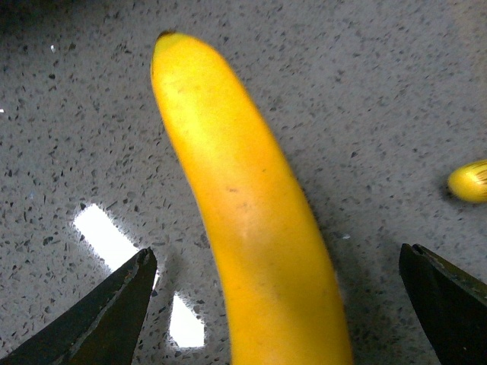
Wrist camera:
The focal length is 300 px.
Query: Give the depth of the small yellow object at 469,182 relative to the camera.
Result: 11.3 centimeters
